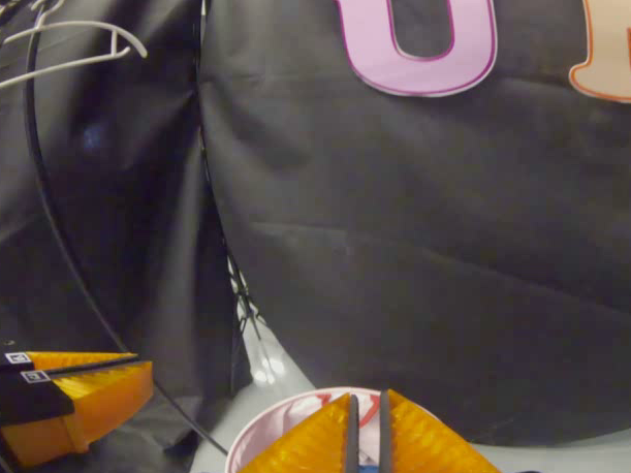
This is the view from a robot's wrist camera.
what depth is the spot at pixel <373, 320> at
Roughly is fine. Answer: 66 cm
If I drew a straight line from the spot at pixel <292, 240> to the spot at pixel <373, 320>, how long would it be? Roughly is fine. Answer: 26 cm
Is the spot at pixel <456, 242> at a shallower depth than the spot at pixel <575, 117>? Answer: no
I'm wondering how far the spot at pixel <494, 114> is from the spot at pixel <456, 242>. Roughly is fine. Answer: 24 cm
